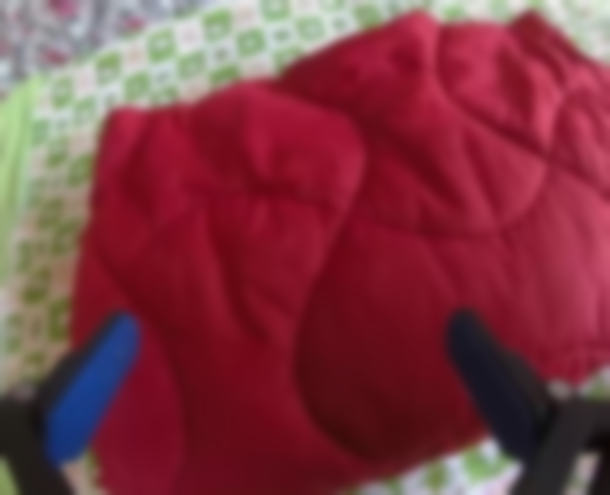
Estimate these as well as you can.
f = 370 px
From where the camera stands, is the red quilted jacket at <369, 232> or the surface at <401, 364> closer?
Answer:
surface at <401, 364>
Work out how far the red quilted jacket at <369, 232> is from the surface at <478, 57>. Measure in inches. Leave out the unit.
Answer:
6.7
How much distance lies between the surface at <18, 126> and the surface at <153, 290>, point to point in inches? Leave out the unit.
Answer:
16.6
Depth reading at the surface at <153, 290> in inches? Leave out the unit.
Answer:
7.5
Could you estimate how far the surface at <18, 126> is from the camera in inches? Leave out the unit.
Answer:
15.0
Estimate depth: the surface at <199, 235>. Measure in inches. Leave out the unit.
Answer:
7.8
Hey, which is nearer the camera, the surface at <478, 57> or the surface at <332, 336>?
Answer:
surface at <332, 336>
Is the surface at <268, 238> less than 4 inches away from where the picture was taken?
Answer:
No
